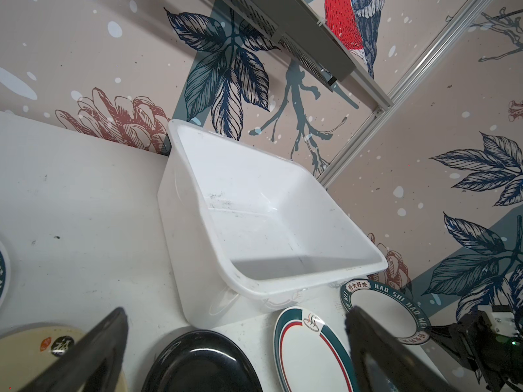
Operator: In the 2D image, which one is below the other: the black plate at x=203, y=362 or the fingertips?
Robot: In the 2D image, the black plate at x=203, y=362 is below the fingertips.
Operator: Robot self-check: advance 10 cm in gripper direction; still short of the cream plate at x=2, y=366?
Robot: no
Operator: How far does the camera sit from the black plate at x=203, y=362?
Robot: Looking through the camera, the black plate at x=203, y=362 is about 27.1 cm away.
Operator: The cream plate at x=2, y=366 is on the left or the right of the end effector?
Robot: With the gripper as reference, the cream plate at x=2, y=366 sits to the left.
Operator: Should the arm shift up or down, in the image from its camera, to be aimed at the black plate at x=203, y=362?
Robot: From the wrist cam's viewpoint, getting the tool on the black plate at x=203, y=362 means going down.
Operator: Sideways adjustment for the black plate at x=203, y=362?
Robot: Relative to the jaws, the side-to-side position of the black plate at x=203, y=362 is 3.8 cm left.
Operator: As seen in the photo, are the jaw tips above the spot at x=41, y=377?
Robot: Yes.
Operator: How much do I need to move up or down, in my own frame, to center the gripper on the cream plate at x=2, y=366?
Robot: The gripper-frame vertical offset from the gripper line to the cream plate at x=2, y=366 comes out to 12.6 cm down.
